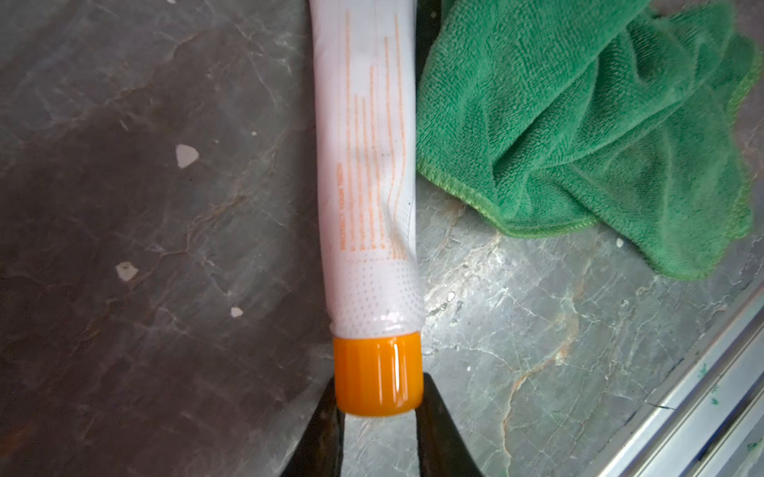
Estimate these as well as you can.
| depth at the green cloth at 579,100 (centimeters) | 12 |
